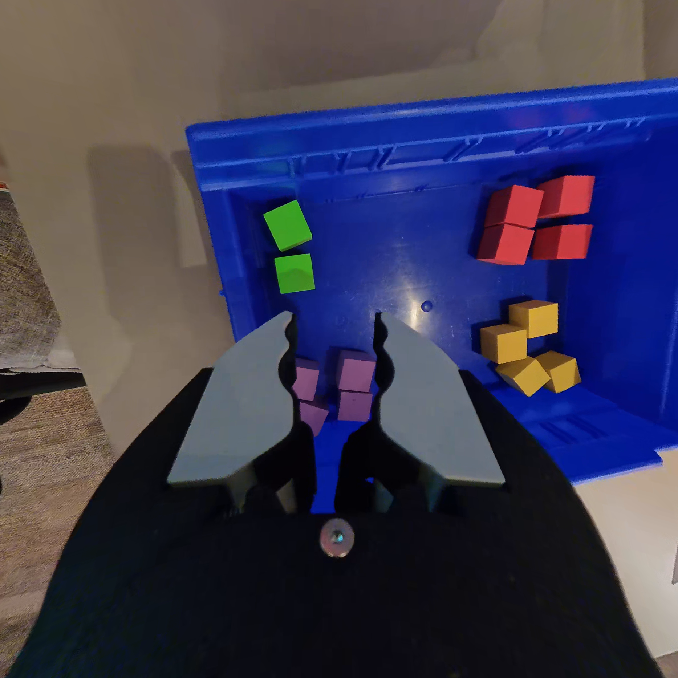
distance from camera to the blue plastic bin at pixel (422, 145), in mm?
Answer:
152 mm
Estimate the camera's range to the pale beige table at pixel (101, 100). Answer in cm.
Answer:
19.0 cm
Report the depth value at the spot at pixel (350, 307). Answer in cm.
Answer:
24.2 cm
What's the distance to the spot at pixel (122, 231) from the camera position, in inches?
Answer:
8.2 in
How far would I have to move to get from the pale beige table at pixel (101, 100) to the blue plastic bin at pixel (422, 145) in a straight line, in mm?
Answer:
211 mm
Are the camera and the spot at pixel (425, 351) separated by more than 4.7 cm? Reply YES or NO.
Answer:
YES
